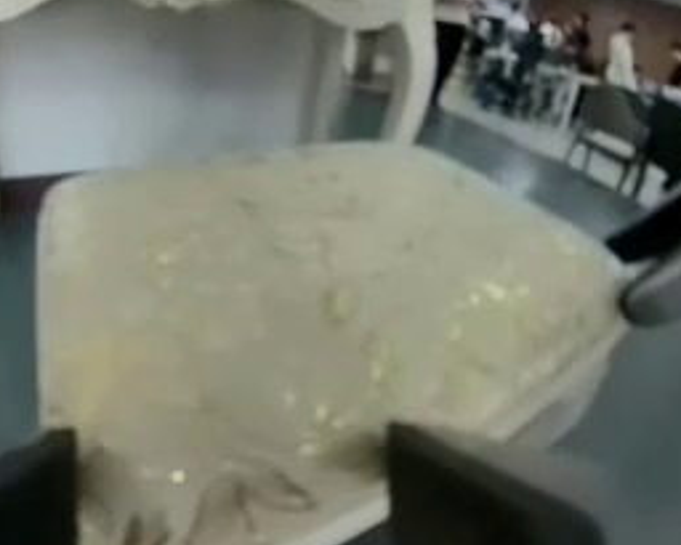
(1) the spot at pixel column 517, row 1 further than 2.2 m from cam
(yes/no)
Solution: Yes.
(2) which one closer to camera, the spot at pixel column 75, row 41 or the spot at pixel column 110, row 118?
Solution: spot at pixel column 75, row 41
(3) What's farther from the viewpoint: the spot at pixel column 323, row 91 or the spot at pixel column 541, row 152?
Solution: spot at pixel column 541, row 152
